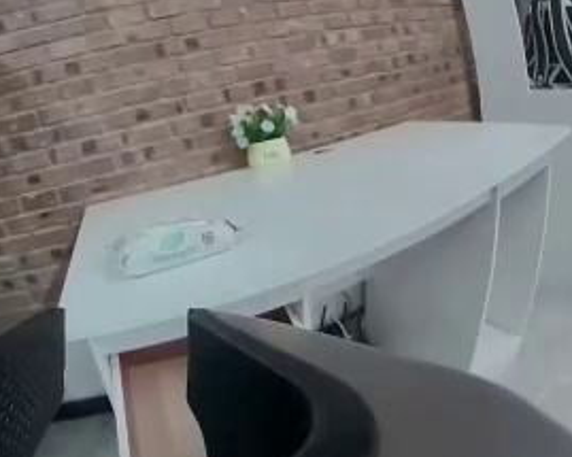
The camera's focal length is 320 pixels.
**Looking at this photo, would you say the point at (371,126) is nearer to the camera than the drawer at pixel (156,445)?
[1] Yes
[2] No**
[2] No

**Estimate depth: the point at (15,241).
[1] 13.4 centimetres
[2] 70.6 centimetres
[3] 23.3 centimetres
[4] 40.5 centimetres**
[2] 70.6 centimetres

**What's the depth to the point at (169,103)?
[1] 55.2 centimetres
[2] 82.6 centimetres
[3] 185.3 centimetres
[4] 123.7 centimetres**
[2] 82.6 centimetres

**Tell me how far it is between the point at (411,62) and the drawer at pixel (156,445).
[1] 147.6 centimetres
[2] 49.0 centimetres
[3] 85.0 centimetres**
[1] 147.6 centimetres

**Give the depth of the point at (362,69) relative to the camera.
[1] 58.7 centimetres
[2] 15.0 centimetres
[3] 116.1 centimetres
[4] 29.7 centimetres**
[3] 116.1 centimetres

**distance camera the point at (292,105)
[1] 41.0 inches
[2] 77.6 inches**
[1] 41.0 inches

